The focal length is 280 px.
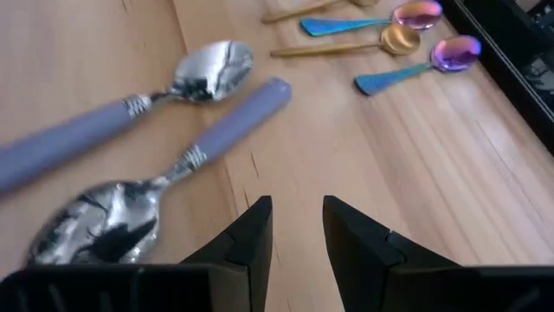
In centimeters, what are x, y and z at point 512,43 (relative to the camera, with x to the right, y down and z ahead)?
(31.2, -15.0, 36.6)

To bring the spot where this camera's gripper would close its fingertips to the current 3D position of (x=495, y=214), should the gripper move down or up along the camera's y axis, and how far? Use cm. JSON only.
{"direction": "down", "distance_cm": 2.8}

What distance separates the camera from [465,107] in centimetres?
29.6

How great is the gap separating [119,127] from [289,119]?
99 mm

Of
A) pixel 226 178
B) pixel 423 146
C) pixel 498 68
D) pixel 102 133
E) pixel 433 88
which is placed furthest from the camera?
pixel 498 68

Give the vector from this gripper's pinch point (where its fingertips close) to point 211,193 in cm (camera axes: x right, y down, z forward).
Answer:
(-4.2, 0.0, 3.1)

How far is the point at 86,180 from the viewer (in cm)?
12.0

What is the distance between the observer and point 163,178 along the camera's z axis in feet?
0.422

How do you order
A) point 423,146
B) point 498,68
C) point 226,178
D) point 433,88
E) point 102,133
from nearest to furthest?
point 102,133
point 226,178
point 423,146
point 433,88
point 498,68

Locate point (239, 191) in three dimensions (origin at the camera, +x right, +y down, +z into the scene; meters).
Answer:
(-0.019, 0.017, 0.147)

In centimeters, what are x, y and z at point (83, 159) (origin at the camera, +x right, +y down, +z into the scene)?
(-8.5, 0.1, 12.4)

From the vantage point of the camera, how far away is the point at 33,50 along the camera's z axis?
0.453 ft

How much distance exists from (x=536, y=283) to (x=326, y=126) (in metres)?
0.165

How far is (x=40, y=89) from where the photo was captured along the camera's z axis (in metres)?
0.131

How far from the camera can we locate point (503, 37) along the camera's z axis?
373 mm

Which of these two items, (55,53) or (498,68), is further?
(498,68)

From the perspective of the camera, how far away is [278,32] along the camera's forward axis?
0.226 meters

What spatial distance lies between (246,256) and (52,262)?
8.3 cm

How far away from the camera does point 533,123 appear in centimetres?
33.7

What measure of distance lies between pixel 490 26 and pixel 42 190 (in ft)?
1.677

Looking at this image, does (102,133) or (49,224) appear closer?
(49,224)

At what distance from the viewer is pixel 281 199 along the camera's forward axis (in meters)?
0.154

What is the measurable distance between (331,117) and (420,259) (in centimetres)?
15.1

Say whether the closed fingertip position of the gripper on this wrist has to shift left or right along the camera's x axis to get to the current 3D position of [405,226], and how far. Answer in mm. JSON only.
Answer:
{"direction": "right", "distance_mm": 74}

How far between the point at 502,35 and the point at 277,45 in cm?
35.0

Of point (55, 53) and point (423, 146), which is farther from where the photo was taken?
point (423, 146)

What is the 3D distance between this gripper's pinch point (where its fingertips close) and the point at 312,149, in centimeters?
7.6
